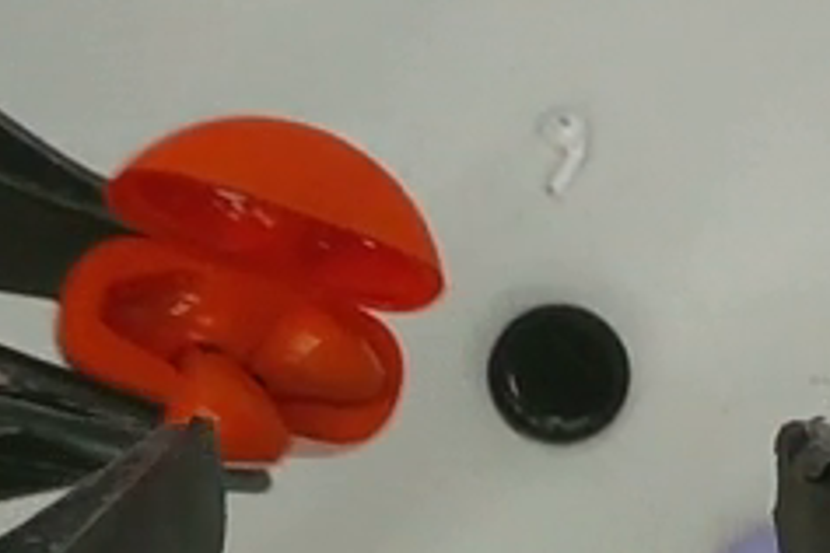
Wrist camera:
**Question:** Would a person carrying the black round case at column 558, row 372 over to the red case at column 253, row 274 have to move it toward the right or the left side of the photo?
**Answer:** Left

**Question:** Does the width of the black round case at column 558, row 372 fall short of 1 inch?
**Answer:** No

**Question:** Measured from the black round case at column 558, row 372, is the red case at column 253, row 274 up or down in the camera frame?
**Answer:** Up

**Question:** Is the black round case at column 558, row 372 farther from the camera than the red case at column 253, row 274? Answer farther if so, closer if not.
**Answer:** Farther

